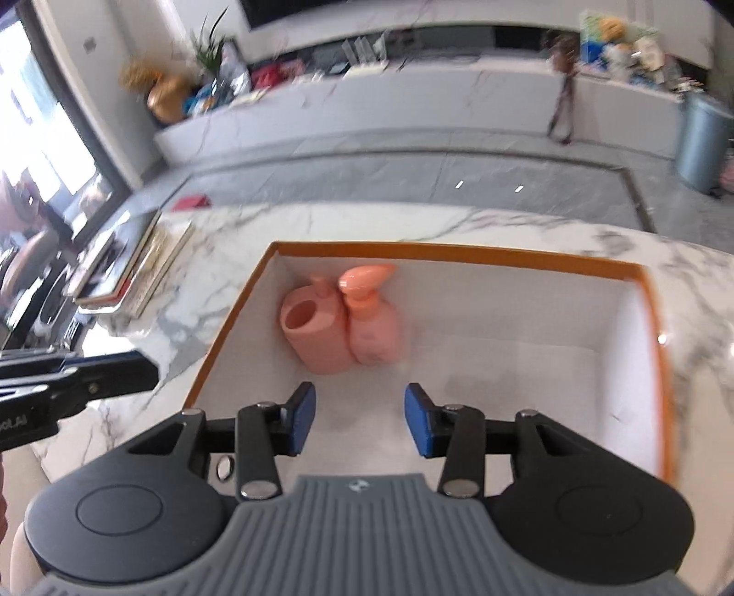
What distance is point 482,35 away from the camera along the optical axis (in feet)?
3.744

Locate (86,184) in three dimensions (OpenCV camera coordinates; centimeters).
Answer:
(-242.8, -109.8, 217.6)

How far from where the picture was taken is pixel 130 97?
1730 millimetres

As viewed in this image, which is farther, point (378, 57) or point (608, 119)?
point (378, 57)

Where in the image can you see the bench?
(688,274)

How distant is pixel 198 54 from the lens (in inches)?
56.96

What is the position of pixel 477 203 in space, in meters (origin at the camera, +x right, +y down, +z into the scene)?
(0.373, -0.336, 1.021)

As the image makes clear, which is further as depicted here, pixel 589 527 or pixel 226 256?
pixel 226 256

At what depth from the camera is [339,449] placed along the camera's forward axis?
10.76 inches

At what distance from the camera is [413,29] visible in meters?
1.207

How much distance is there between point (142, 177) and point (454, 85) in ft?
7.429

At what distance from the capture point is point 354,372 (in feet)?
1.029

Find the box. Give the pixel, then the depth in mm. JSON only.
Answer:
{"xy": [458, 253], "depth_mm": 235}

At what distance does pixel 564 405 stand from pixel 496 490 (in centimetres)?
9.4

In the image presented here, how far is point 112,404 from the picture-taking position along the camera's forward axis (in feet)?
1.197

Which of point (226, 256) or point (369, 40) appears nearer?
point (226, 256)

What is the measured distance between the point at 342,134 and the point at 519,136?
84.6 centimetres

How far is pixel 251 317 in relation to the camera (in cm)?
25.6

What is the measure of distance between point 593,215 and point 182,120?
7.658 ft
